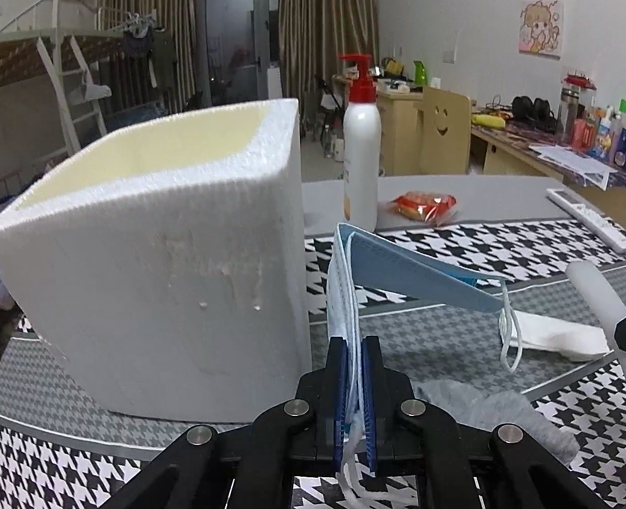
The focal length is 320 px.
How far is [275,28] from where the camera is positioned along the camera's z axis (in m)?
2.916

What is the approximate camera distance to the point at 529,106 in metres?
0.956

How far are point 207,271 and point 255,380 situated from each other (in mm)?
69

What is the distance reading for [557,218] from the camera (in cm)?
36.7

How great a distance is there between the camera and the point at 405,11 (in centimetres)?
215.5

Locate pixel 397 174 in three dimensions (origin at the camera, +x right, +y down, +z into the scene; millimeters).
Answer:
(497, -481, 1789)

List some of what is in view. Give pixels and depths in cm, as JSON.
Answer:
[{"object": "blue face mask", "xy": [402, 269], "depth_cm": 13.9}, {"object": "counter", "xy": [478, 236], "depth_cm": 33.6}]

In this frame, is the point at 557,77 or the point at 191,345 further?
the point at 557,77

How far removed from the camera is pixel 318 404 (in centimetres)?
8.1

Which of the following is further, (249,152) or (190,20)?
(190,20)

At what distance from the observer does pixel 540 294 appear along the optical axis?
9.71 inches

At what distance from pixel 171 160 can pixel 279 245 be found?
0.184 metres

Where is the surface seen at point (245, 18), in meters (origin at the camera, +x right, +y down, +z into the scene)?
(-0.865, -2.671, 2.804)

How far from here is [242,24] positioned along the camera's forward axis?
9.336 feet

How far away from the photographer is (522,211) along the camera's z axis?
38.5 centimetres

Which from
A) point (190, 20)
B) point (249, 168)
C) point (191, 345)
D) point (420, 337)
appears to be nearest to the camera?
point (249, 168)

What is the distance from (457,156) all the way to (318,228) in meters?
0.861

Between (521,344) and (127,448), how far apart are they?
0.965ft
